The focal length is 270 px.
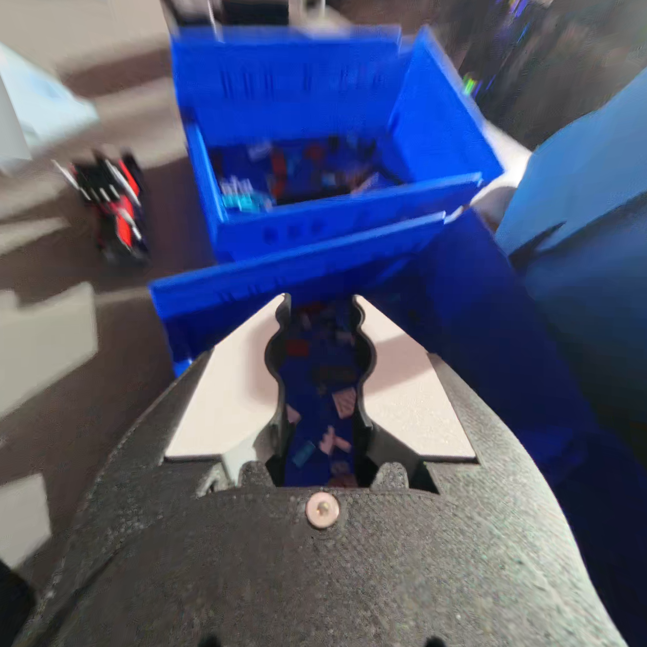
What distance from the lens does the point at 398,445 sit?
66mm

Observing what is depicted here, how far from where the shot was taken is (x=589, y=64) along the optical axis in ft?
6.269

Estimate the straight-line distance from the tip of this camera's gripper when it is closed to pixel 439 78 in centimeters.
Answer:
33.6

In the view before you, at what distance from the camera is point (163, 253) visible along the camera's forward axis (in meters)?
0.299

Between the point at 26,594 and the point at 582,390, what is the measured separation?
1.581 feet

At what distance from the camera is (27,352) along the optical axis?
0.252 meters

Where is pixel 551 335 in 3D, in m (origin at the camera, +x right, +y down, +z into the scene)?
(0.197, 0.010, 0.235)

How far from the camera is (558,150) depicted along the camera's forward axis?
0.315 meters

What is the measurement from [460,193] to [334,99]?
0.696ft

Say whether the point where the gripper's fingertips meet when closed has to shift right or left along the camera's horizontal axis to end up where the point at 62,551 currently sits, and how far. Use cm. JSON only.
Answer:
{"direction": "left", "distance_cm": 20.8}

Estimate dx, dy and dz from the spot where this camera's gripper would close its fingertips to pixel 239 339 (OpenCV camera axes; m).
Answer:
(-0.030, 0.021, -0.053)

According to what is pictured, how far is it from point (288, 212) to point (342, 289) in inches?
4.21

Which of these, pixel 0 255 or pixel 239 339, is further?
pixel 0 255

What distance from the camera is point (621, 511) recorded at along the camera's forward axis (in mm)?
194

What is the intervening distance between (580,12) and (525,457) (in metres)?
2.138

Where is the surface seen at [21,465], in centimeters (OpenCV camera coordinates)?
(-25.4, 12.0, 22.9)

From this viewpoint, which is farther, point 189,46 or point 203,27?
point 203,27

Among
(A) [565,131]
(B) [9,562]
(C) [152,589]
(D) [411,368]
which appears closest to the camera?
(C) [152,589]

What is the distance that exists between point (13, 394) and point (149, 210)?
21.8cm

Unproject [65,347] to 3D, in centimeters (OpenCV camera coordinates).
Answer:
(-24.5, 2.3, 25.8)

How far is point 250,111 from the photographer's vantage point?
0.330 metres

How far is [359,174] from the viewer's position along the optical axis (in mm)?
371

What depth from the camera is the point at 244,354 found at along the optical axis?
0.093 meters

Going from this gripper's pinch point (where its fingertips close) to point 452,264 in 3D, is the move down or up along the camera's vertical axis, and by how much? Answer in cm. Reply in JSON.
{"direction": "up", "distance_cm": 4.8}

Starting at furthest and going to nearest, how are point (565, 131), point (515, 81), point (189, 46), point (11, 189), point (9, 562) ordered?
point (515, 81), point (565, 131), point (11, 189), point (189, 46), point (9, 562)

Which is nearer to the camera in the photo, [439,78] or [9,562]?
[9,562]

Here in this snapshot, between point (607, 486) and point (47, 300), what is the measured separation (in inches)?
19.83
